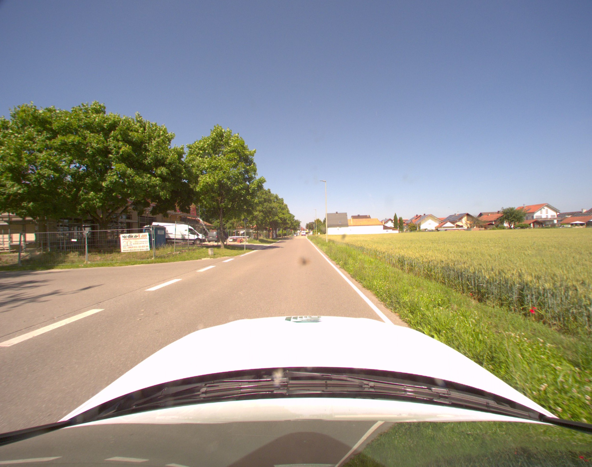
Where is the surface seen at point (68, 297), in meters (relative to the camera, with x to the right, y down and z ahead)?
(-5.92, 1.63, 5.66)

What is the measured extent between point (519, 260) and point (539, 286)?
2.28 meters

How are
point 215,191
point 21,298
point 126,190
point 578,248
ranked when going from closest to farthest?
1. point 21,298
2. point 578,248
3. point 126,190
4. point 215,191

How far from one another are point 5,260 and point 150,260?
1019 cm

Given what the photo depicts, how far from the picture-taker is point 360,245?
1526 centimetres

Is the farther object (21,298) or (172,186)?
(172,186)

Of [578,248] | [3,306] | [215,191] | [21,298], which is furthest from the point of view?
[215,191]

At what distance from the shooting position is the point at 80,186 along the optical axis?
14150mm

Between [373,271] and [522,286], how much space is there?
3333mm

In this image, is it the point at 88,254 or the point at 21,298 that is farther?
the point at 88,254

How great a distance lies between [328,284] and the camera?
6.51 metres

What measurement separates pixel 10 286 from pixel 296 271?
958 cm

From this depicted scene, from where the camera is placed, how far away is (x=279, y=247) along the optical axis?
24.2m

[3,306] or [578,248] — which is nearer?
[3,306]

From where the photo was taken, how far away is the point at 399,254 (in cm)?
905

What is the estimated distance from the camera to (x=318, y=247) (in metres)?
23.4

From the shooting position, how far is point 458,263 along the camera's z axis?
19.1ft

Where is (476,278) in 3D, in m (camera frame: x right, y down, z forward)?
(4.04, 1.05, 5.07)

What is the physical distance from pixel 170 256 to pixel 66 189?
8413 millimetres

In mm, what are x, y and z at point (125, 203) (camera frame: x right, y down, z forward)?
(-11863, -1927, 15020)

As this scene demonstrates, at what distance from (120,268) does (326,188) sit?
23137 millimetres

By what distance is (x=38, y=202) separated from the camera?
13159 mm

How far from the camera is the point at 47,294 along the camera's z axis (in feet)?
20.2
